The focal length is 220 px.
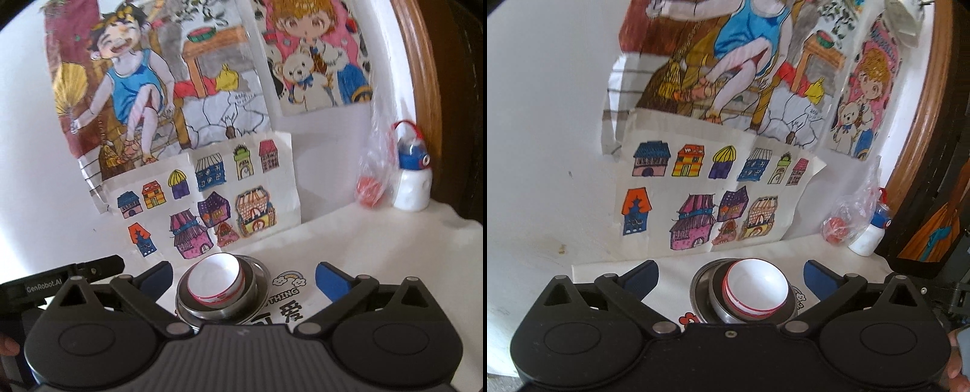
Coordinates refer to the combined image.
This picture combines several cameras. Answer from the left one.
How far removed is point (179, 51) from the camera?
0.974ft

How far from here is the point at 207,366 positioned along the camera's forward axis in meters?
0.041

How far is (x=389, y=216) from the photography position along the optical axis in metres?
0.414

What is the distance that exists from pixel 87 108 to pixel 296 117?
0.389 meters

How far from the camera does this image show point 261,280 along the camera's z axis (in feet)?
1.118

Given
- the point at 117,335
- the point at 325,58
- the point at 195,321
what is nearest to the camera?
the point at 117,335

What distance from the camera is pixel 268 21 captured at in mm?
303

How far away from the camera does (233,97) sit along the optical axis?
0.355m

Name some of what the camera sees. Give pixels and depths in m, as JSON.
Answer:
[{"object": "shiny round steel plate", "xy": [260, 307], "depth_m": 0.295}, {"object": "steel bowl", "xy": [211, 310], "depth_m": 0.291}, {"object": "white worktop", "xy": [377, 241], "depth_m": 0.372}, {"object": "red-rimmed white bowl", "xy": [215, 278], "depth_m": 0.315}]

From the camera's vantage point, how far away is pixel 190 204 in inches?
16.43

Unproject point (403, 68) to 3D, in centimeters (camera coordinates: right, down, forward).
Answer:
(38.1, -33.8, 34.8)

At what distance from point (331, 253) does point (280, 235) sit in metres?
0.124

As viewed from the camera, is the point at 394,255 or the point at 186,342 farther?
the point at 394,255

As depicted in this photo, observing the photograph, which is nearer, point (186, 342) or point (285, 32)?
point (186, 342)

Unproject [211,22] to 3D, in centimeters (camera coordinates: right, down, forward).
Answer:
(-5.7, -32.5, 28.4)

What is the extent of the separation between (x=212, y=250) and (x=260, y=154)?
0.729ft

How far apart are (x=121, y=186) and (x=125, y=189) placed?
0.034 feet

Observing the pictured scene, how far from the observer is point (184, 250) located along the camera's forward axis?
0.456 metres
